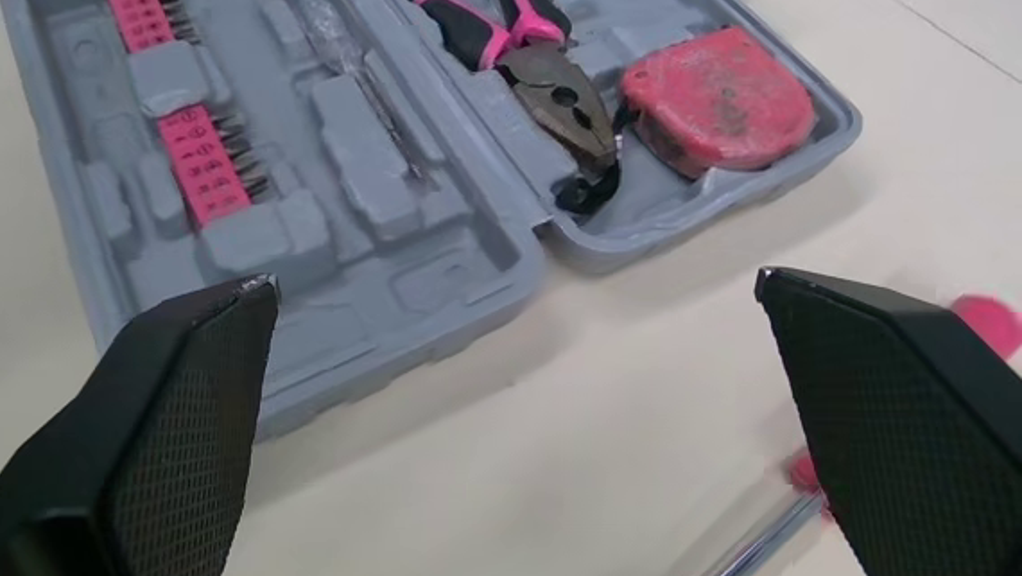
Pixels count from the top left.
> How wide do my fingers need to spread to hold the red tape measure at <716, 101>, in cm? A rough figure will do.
6cm.
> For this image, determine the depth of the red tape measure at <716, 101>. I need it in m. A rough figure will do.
0.24m.
